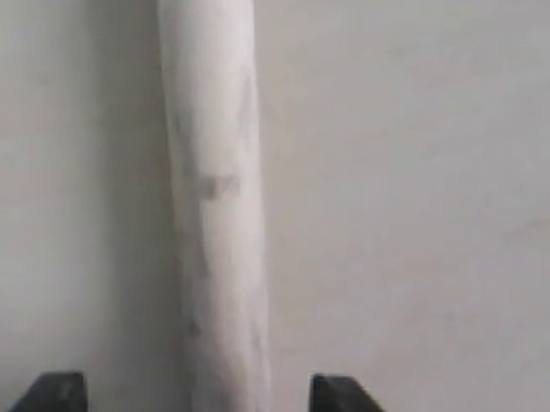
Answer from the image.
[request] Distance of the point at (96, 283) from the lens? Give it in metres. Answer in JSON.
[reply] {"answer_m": 0.147}
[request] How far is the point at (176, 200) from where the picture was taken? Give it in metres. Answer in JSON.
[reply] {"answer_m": 0.144}
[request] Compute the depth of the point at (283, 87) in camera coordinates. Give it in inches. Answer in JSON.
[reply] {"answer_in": 5.6}
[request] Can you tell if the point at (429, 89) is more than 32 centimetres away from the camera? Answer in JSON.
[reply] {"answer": false}
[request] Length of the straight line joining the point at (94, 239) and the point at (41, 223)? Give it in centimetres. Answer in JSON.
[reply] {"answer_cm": 1.0}
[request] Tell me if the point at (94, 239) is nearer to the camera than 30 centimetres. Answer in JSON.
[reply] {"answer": true}
